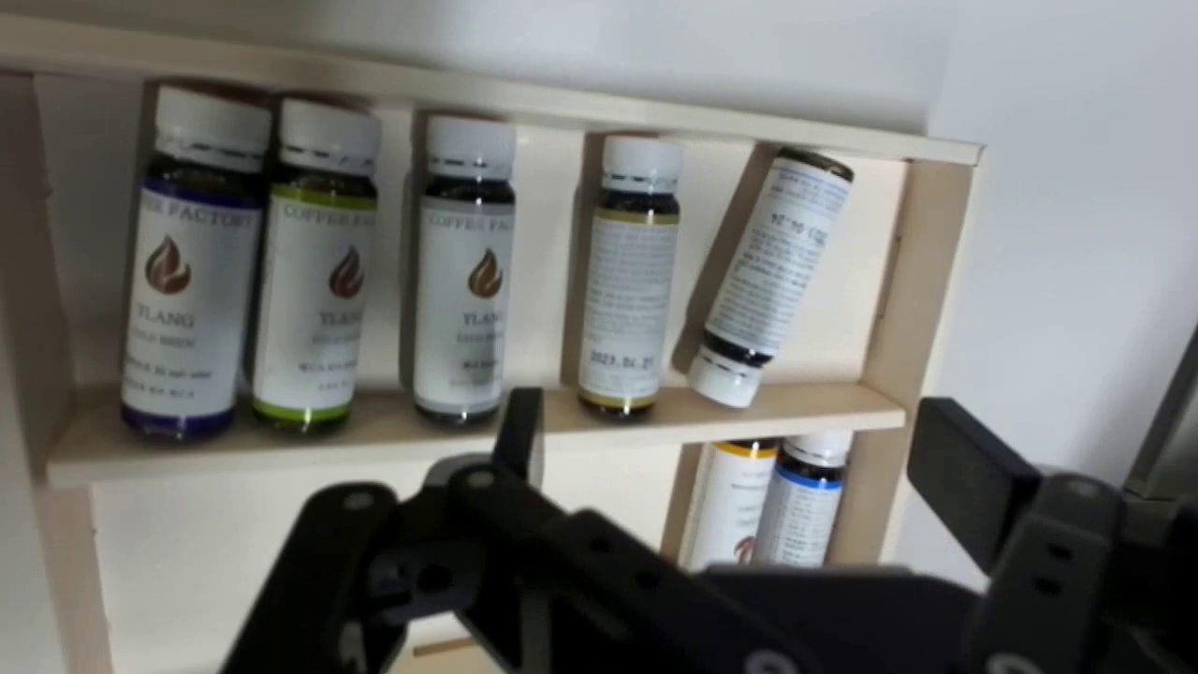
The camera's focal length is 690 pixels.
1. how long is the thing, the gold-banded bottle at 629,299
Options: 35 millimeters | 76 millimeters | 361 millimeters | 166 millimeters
76 millimeters
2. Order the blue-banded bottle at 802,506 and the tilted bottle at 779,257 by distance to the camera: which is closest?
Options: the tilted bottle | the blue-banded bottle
the tilted bottle
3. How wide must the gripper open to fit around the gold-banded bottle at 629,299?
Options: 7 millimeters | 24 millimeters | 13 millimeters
24 millimeters
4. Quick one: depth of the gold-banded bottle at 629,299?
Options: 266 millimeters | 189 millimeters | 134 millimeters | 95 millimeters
189 millimeters
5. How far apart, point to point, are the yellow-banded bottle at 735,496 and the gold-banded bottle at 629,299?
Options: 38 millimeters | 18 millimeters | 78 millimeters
78 millimeters
